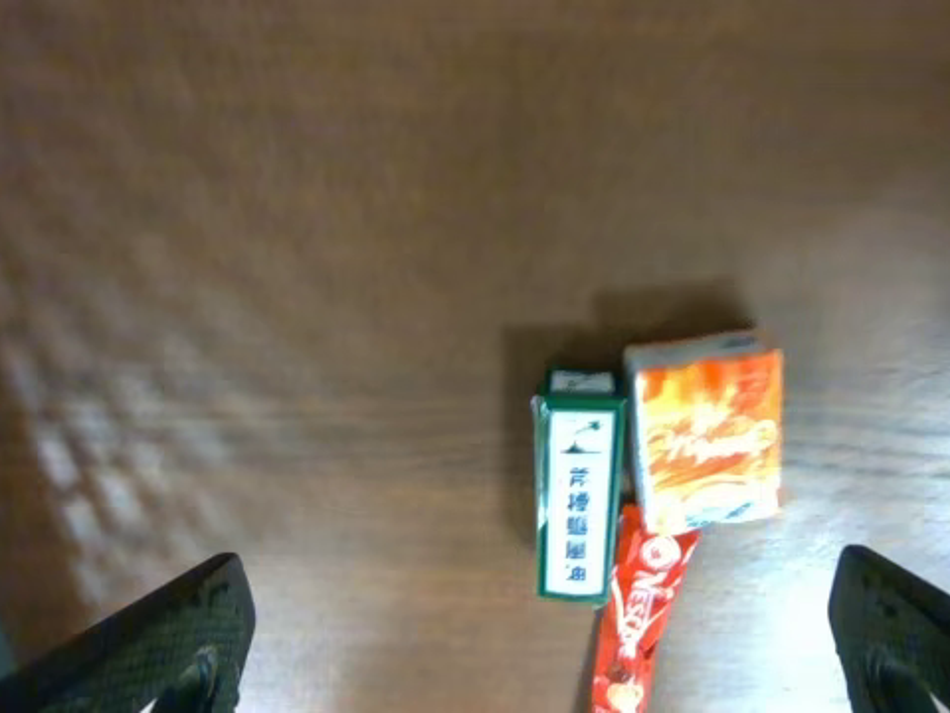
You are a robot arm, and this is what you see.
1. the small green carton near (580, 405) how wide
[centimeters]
3.1
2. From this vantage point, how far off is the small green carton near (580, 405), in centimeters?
23.4
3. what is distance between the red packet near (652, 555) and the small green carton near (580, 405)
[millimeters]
91
